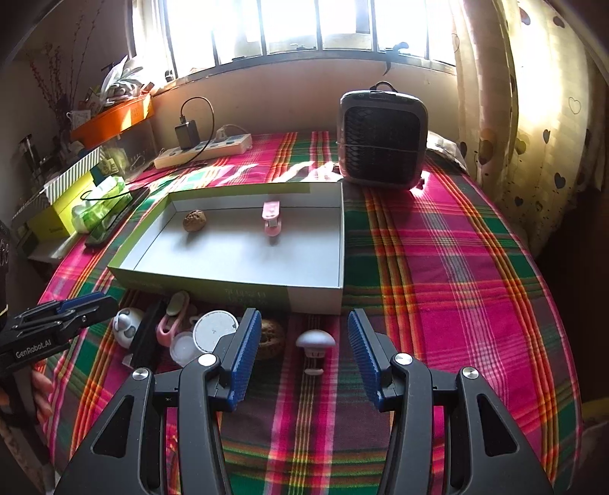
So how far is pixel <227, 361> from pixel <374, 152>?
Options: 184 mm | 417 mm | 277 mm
277 mm
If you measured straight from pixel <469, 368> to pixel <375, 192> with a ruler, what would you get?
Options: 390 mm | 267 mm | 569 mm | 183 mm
267 mm
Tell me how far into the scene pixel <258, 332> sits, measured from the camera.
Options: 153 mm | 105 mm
105 mm
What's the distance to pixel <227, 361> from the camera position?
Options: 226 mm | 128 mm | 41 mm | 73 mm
73 mm
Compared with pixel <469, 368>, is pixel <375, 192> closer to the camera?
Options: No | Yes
No
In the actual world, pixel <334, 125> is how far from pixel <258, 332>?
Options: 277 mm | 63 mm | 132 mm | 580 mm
580 mm
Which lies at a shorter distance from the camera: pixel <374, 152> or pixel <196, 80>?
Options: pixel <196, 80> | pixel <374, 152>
pixel <374, 152>
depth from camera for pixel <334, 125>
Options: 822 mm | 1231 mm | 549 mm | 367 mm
549 mm
